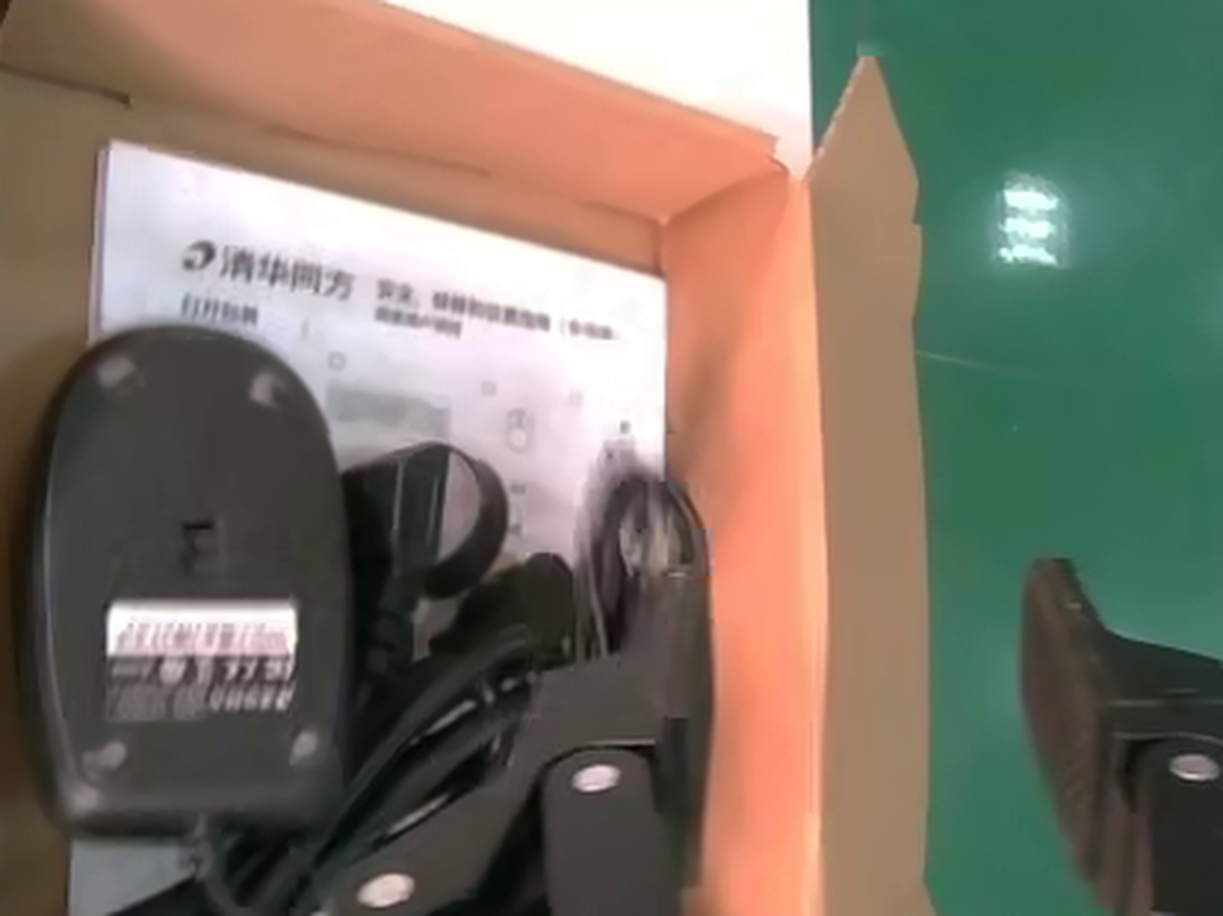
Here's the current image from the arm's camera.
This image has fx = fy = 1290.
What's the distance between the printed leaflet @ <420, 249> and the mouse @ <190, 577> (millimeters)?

Somewhere around 107 mm.

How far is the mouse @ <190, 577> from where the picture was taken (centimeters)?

Looks like 23.4 cm.

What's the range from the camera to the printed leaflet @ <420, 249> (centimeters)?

About 30.4 cm.

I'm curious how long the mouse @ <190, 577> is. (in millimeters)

About 94 mm.

